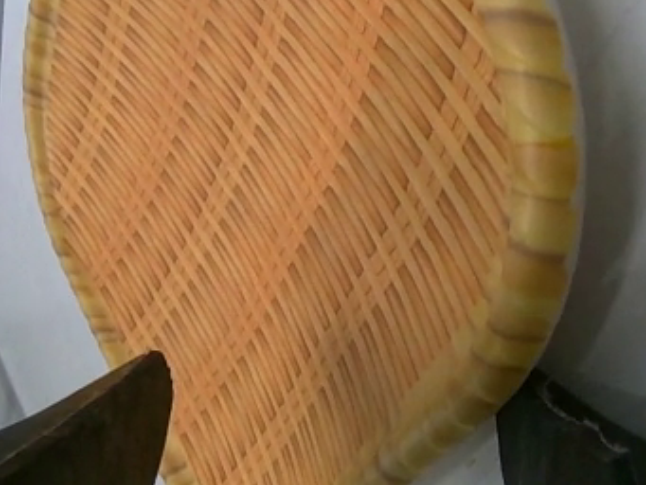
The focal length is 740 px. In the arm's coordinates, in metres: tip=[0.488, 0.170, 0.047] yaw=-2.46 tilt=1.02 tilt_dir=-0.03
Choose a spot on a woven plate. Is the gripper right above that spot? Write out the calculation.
Woven plate: at (302, 118)
Spot straight below the gripper: (373, 365)
Error right in the image ≈ -0.030 m
Error up in the image ≈ 0.049 m
Image right, in the arm's axes = (cos(yaw), sin(yaw)) = (cos(-2.46), sin(-2.46)) = (-0.777, -0.630)
Image up, in the arm's axes = (-sin(yaw), cos(yaw)) = (0.630, -0.777)
Move = error right · image right + error up · image up = -0.030 · (-0.777, -0.630) + 0.049 · (0.630, -0.777) = (0.054, -0.019) m
Goal = tip + move = (0.488, 0.170) + (0.054, -0.019) = (0.542, 0.151) m
Distance to move = √(0.054² + (-0.019)²) = 0.057 m
Lined up (within 0.02 m)? 0.057 ≥ 0.02, so no
